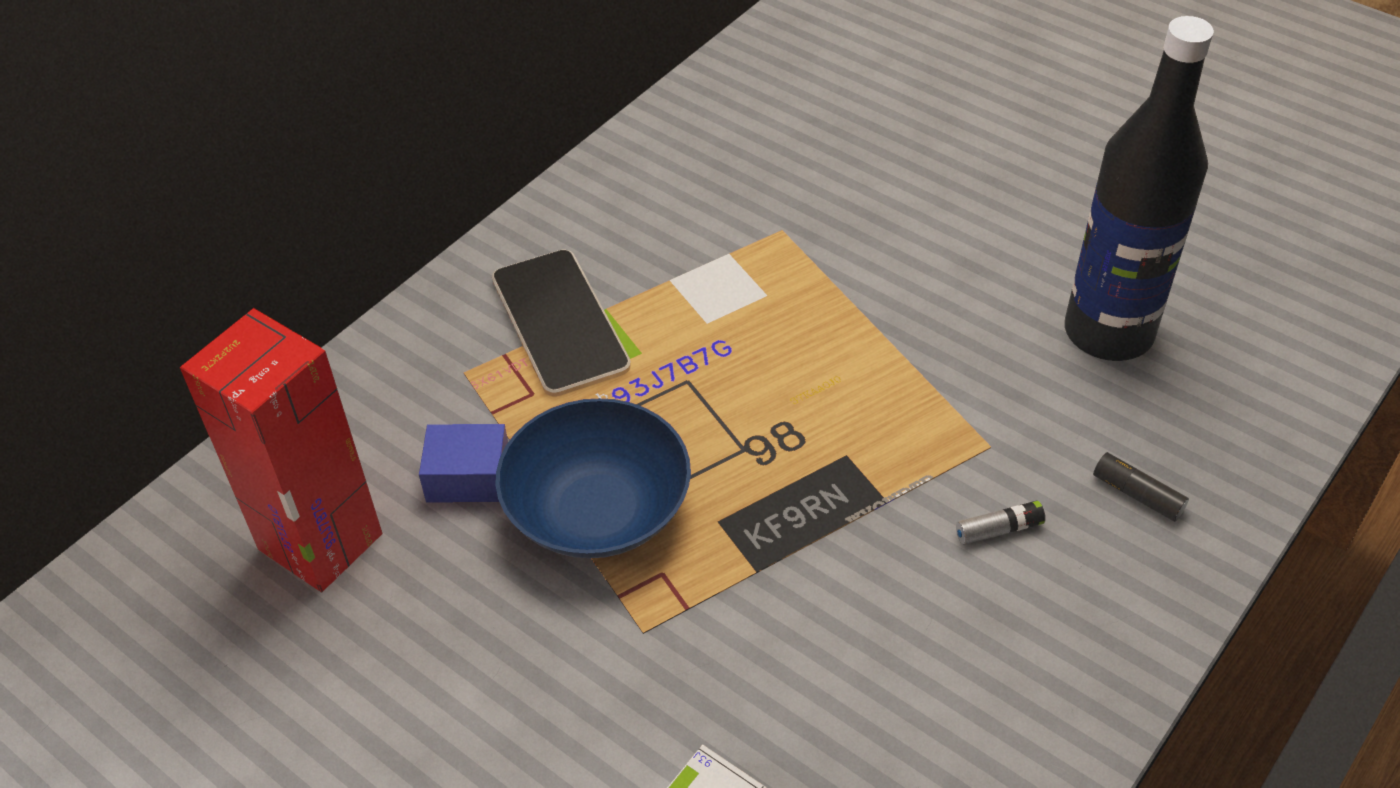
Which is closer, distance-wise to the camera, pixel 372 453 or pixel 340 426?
pixel 340 426

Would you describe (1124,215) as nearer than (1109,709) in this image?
No

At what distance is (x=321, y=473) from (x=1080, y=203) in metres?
0.728

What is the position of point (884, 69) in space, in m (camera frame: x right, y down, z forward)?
(0.185, -0.325, 1.498)

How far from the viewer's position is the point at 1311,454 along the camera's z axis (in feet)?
3.833

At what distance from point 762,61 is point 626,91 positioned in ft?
1.277

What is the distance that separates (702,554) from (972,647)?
0.684 feet

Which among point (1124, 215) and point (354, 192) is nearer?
point (1124, 215)

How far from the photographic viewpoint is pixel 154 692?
1052 millimetres

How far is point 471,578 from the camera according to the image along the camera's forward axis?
1109 mm

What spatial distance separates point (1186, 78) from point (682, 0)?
3.085 ft

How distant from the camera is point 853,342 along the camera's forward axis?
4.114 feet

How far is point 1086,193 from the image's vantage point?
137.1 centimetres

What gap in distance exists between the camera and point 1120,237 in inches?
44.90

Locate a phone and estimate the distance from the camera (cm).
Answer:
[560,323], 126.4 cm

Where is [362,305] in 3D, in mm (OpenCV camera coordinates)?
(-371, -97, 1643)

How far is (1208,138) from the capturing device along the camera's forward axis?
141.8 cm

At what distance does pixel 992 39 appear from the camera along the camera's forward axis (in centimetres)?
152.6
